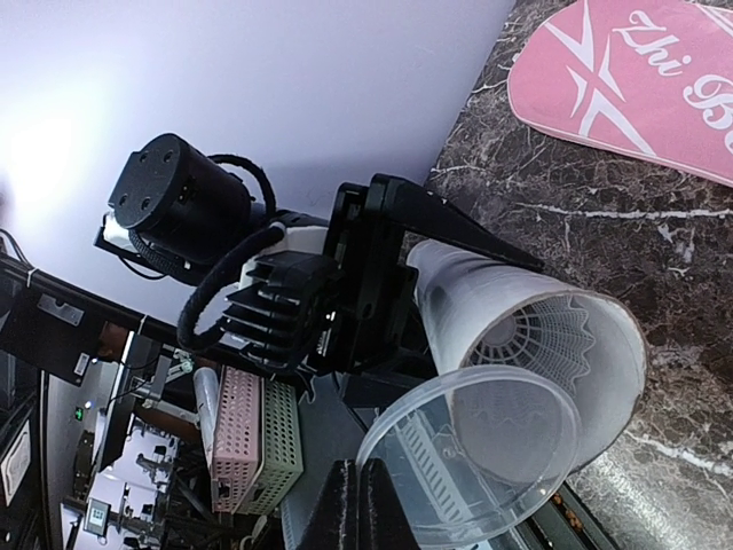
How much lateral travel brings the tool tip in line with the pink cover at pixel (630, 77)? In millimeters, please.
right by 280 millimeters
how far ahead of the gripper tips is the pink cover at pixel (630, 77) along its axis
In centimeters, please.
about 29.6 centimeters
